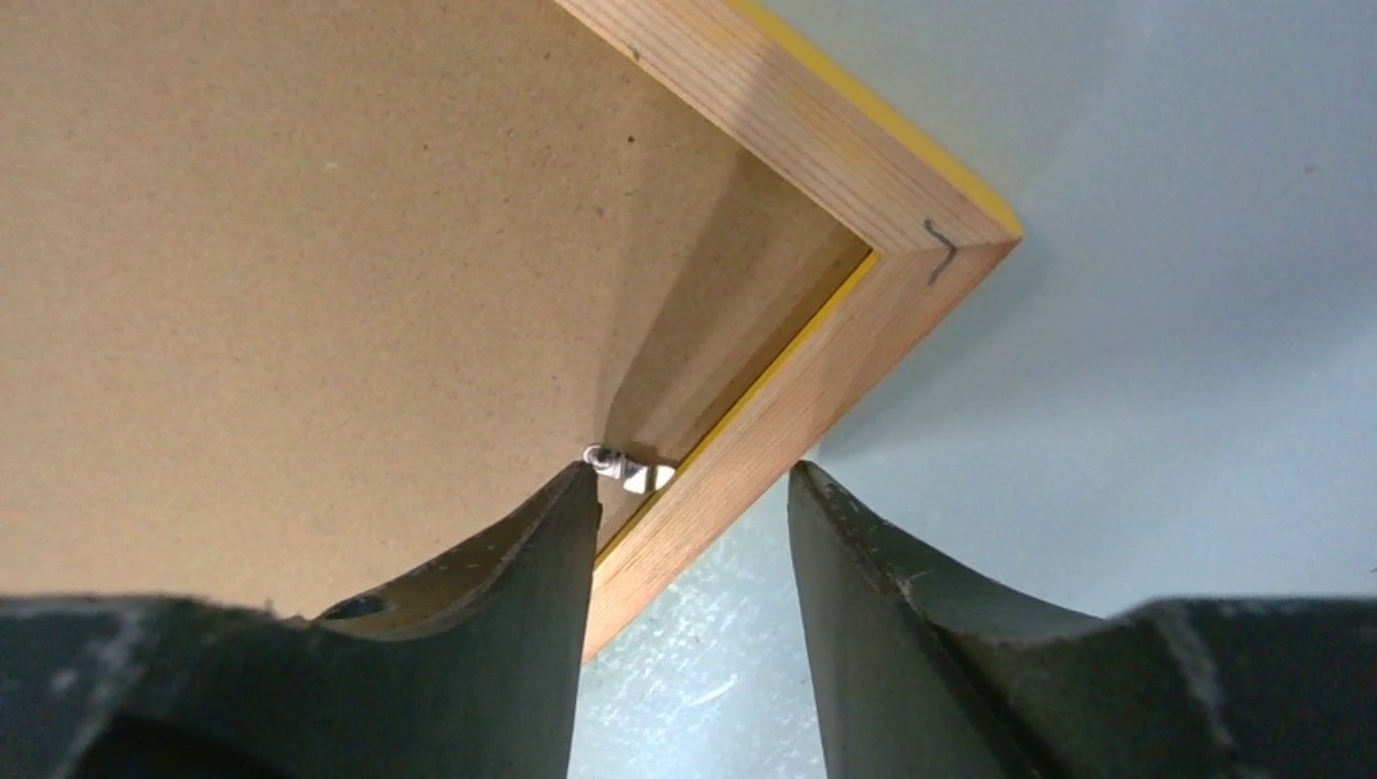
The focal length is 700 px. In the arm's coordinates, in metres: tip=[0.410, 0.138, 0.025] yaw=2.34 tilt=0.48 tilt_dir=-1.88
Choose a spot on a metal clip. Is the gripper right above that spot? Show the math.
Metal clip: at (643, 479)
Going straight down, the gripper lands at: (694, 466)
Gap right in the image ≈ -0.013 m
Gap up in the image ≈ -0.008 m
Image right, in the arm's axes = (cos(yaw), sin(yaw)) = (cos(2.34), sin(2.34)) = (-0.696, 0.718)
Image up, in the arm's axes = (-sin(yaw), cos(yaw)) = (-0.718, -0.696)
Move = gap right * image right + gap up * image up = -0.013 * (-0.696, 0.718) + (-0.008) * (-0.718, -0.696) = (0.015, -0.004) m
New position = tip + move = (0.410, 0.138) + (0.015, -0.004) = (0.425, 0.134) m
Distance to move = sqrt(0.015^2 + (-0.004)^2) = 0.016 m
Lined up (within 0.02 m)? 0.016 < 0.02, so yes
